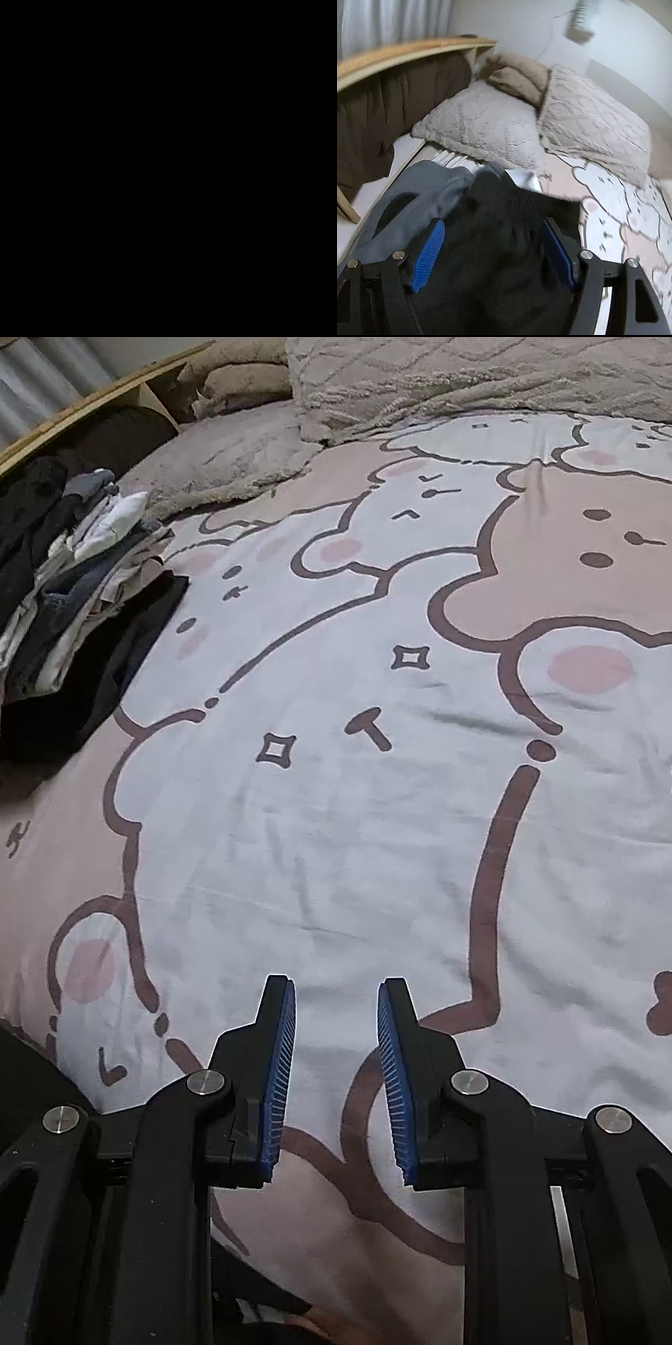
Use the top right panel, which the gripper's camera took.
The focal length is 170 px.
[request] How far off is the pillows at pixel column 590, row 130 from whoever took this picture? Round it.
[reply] 65 centimeters
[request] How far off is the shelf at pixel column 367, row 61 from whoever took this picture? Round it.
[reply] 16 centimeters
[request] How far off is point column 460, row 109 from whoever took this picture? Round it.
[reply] 50 centimeters
